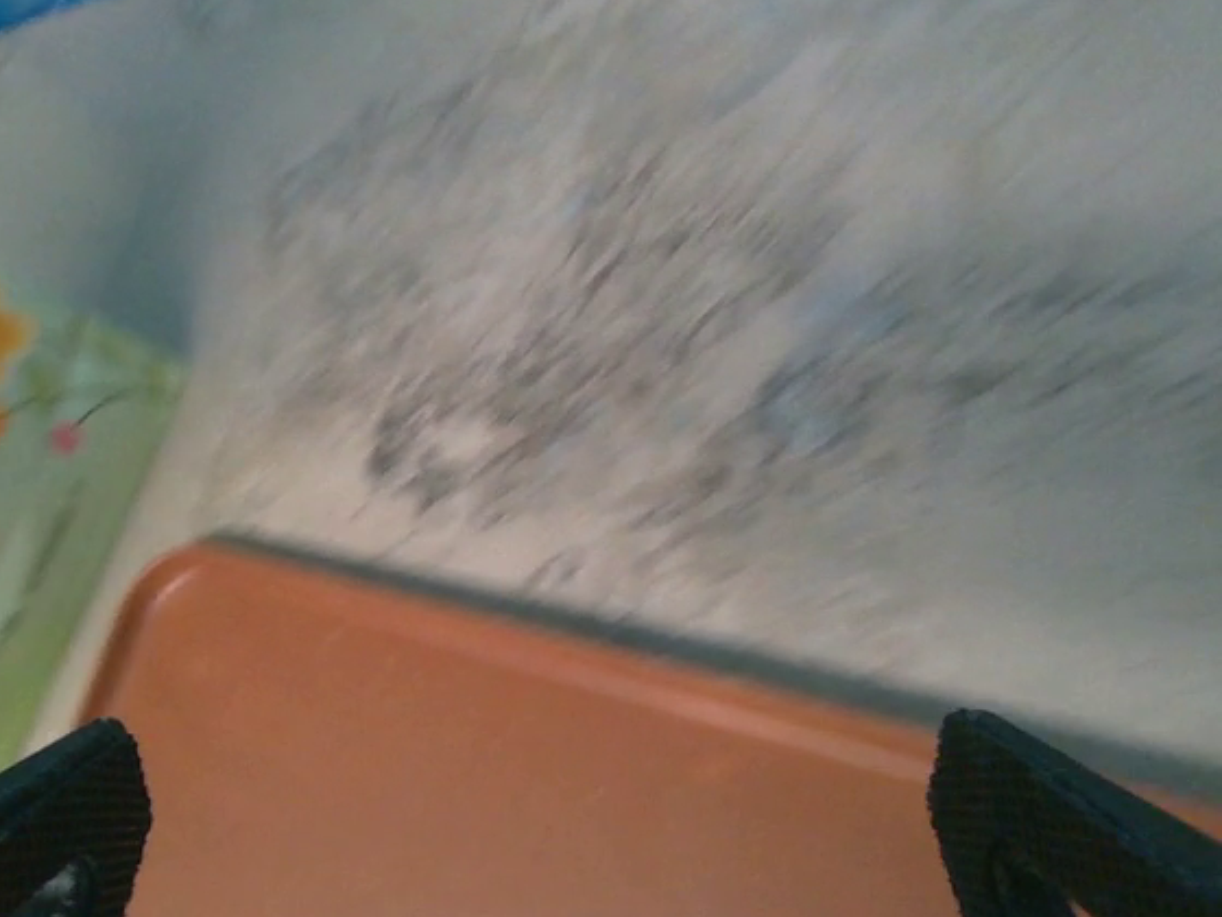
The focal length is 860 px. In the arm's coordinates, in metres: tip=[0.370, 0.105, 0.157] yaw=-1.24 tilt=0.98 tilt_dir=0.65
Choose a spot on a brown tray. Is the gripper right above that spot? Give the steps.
Brown tray: pixel (424, 798)
Going straight down, the gripper lands at: (784, 809)
Error right in the picture ~ -0.107 m
Error up in the picture ~ 0.005 m
Picture right, in the arm's axes = (cos(yaw), sin(yaw)) = (cos(-1.24), sin(-1.24)) = (0.325, -0.946)
Picture up, in the arm's axes = (-sin(yaw), cos(yaw)) = (0.946, 0.325)
Move = error right * picture right + error up * picture up = -0.107 * (0.325, -0.946) + 0.005 * (0.946, 0.325) = (-0.030, 0.103) m
New position = tip + move = (0.370, 0.105) + (-0.030, 0.103) = (0.340, 0.208) m
Length of the move = sqrt((-0.030)**2 + 0.103**2) = 0.107 m
Lined up (within 0.02 m)? 0.107 >= 0.02, so no
